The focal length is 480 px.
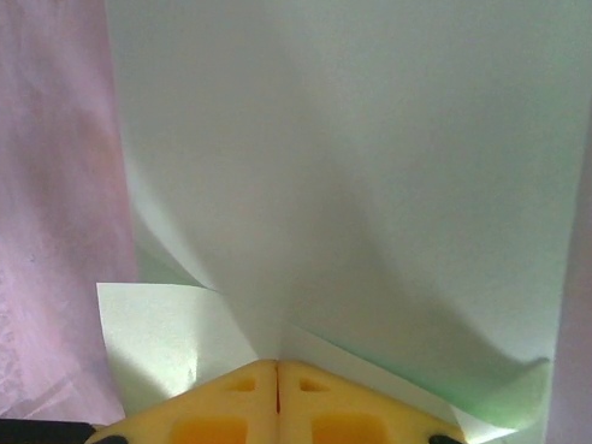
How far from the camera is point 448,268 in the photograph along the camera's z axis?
0.066 metres

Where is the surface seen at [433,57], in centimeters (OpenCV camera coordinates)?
(1.7, -2.1, 6.0)

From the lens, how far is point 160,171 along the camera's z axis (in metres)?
0.109

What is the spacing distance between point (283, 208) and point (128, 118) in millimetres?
53

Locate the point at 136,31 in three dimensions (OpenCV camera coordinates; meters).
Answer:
(-0.035, -0.042, 0.102)

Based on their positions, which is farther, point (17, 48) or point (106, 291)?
point (17, 48)

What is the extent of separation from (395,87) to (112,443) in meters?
0.061

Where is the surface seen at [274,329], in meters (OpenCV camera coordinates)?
(-0.004, 0.021, 0.094)

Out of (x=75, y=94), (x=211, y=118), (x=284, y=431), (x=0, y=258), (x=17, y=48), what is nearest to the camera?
(x=284, y=431)

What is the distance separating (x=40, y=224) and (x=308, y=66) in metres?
0.143

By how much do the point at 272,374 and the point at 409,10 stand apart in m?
0.062

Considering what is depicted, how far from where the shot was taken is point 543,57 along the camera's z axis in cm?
5.2

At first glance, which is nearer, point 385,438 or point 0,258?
point 385,438

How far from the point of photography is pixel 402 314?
0.073m

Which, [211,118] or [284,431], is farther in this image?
[211,118]

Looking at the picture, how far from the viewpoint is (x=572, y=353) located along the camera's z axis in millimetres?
58

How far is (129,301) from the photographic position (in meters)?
0.109

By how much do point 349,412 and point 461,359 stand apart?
0.018 metres

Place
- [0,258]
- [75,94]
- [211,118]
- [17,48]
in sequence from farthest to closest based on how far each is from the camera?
[0,258] > [17,48] > [75,94] > [211,118]

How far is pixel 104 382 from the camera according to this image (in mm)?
166

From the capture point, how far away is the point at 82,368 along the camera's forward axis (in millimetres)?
179

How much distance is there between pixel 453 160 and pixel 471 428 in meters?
0.039

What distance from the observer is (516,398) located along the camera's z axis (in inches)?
2.52
